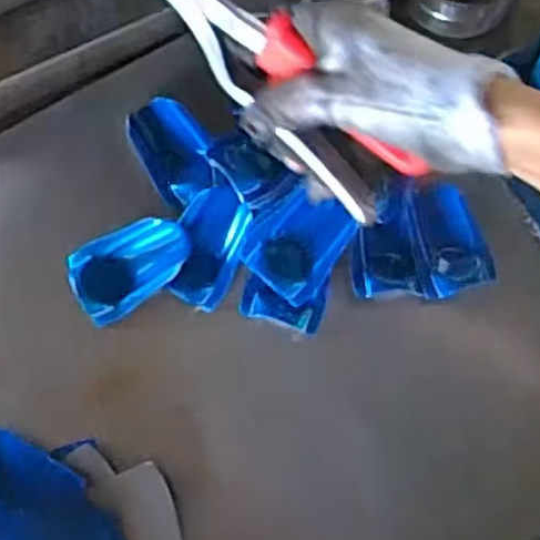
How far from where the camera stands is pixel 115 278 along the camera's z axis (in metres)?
0.43

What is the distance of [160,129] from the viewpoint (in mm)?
445

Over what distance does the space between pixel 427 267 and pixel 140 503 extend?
19.6 centimetres

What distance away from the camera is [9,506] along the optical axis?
38.4cm

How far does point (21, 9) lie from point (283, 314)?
0.23 m

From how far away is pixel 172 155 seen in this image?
0.44 m

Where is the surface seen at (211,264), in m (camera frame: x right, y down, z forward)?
(-0.032, -0.003, 0.427)

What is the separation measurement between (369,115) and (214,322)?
6.42 inches

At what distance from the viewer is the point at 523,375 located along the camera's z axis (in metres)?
0.51

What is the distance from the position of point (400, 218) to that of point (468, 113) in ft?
0.48

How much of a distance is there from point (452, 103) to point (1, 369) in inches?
10.63

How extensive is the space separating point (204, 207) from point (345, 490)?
170 mm

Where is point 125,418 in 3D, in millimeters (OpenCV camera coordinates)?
(-76, 78, 411)

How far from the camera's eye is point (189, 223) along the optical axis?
0.43m

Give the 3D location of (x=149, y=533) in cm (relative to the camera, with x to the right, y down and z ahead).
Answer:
(-6.0, 13.1, 38.8)

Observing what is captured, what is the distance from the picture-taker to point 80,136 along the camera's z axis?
45.8cm

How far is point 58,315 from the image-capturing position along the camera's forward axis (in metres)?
0.42

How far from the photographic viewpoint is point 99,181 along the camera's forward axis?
44.6cm

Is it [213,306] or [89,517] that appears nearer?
[89,517]

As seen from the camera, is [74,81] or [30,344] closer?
[30,344]
